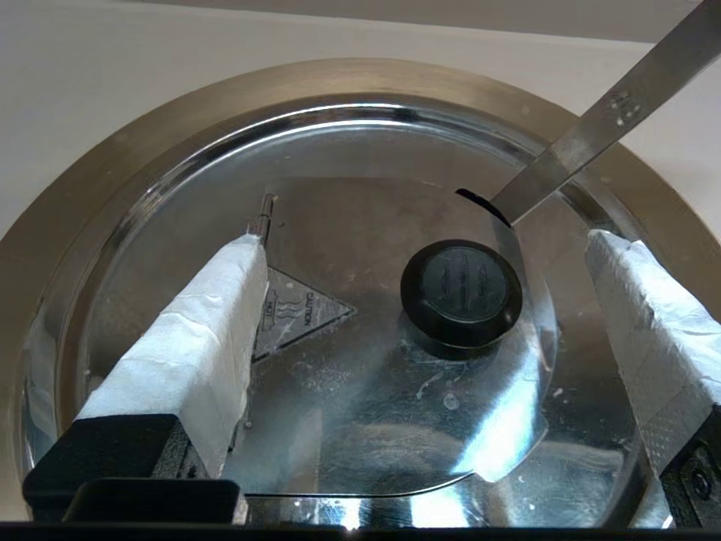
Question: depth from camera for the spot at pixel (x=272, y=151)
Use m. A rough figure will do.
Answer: 0.22m.

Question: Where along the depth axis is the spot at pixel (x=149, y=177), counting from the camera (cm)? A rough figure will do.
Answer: 21cm.

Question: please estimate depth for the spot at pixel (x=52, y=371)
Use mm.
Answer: 161mm.

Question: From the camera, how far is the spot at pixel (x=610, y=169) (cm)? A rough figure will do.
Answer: 21cm.

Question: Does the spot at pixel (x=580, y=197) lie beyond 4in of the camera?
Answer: Yep.

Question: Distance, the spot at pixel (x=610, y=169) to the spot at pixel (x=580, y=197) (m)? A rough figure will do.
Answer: 0.02m.

